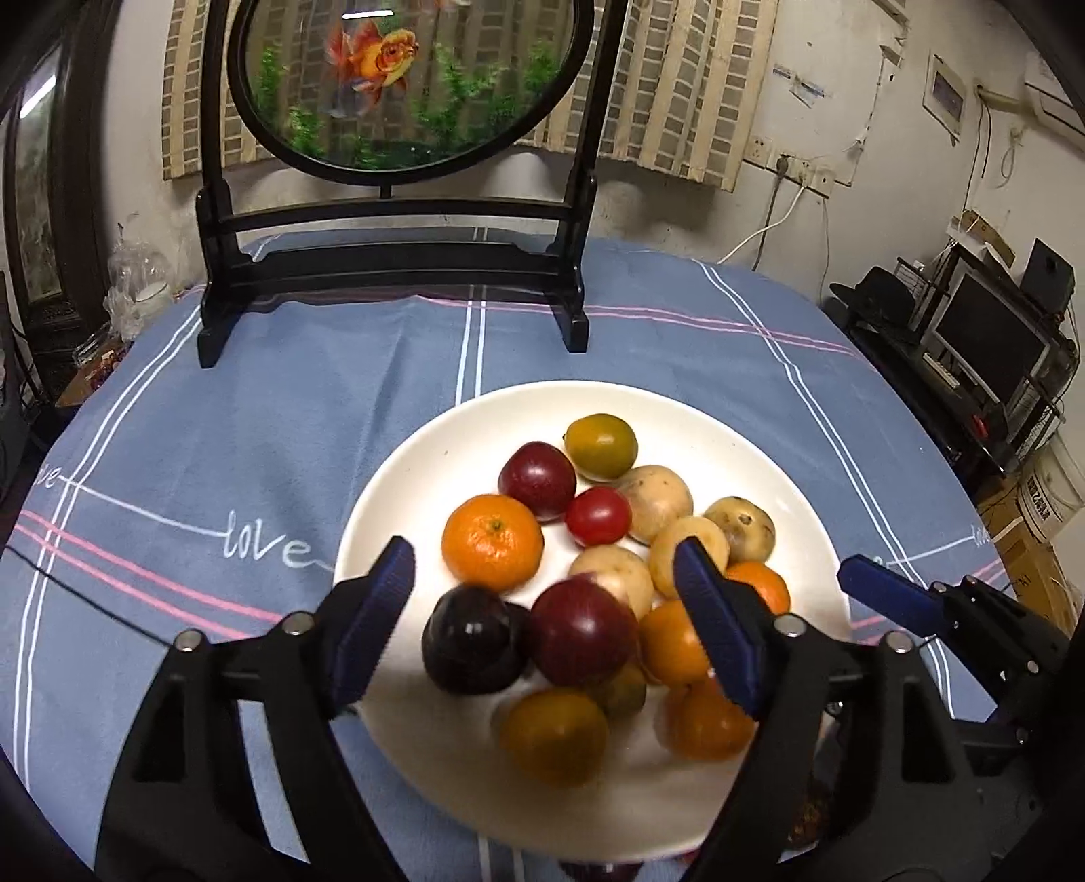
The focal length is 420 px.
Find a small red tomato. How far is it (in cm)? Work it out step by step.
Location: (599, 516)
Edge pixels: (569, 532), (628, 502)
Size in pixels = √((628 - 569)² + (532 - 502)²) = 66 px
True size ≈ 3.1 cm
Distance from the camera = focal length · true size / size in pixels = 420 · 3.1 / 66 = 19.7 cm
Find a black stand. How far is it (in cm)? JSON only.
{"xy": [401, 272], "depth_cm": 34.5}
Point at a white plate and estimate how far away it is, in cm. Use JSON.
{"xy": [407, 475], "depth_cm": 20.0}
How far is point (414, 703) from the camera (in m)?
0.14
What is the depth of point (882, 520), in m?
0.24
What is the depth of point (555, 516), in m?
0.20
